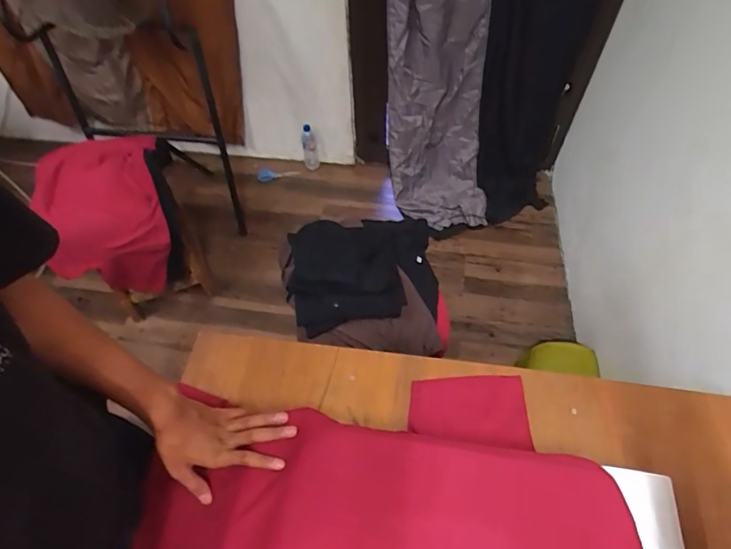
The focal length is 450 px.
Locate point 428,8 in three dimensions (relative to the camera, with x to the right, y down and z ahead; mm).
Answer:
(214, -908, 1548)

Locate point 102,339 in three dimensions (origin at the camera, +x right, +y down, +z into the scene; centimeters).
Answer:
(-29.5, 7.2, 50.9)

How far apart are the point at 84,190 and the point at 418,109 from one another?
1.15m

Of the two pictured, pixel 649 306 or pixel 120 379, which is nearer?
pixel 120 379

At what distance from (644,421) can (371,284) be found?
0.58m

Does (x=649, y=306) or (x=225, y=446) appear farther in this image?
(x=649, y=306)

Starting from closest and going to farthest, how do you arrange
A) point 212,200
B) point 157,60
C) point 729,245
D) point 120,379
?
1. point 120,379
2. point 729,245
3. point 157,60
4. point 212,200

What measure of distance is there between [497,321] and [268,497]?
1.24 metres

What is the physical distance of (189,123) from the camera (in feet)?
6.21

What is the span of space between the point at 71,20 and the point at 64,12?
0.090 feet

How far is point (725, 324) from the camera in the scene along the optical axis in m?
1.49

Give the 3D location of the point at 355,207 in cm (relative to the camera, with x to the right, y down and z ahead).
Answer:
(-4.3, -30.5, 205.4)

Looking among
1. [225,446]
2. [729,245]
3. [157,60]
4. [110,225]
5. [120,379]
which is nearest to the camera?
[120,379]

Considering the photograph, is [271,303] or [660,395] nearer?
[660,395]

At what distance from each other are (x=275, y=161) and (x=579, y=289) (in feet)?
4.66

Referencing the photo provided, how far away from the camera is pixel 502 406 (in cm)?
67.5

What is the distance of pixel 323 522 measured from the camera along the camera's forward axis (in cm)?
55.8

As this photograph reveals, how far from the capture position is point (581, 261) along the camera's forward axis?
1766 millimetres

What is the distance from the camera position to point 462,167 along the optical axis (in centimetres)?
197.3

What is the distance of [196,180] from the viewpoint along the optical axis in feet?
6.71

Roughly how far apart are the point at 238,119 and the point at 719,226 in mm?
1848

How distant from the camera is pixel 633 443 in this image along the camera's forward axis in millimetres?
657

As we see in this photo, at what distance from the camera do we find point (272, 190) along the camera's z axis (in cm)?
206.8
